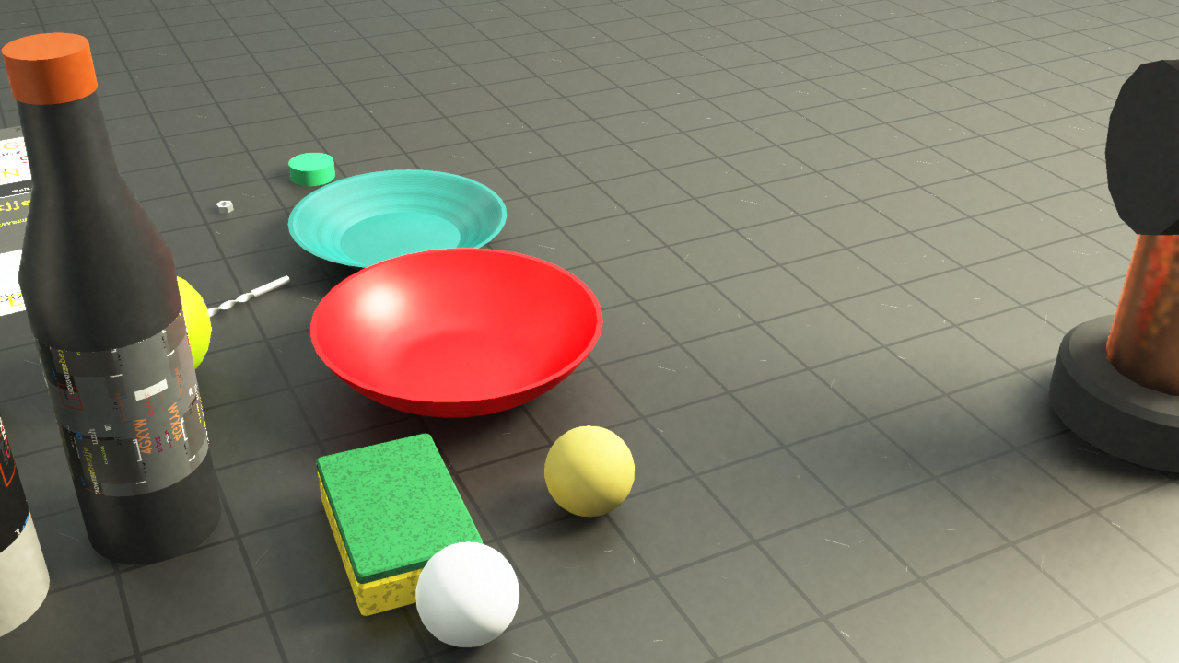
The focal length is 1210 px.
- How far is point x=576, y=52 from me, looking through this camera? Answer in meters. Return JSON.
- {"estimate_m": 1.13}
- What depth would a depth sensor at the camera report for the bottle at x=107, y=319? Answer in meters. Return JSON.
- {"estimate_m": 0.48}
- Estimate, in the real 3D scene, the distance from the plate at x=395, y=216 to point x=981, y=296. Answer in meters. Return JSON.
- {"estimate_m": 0.39}
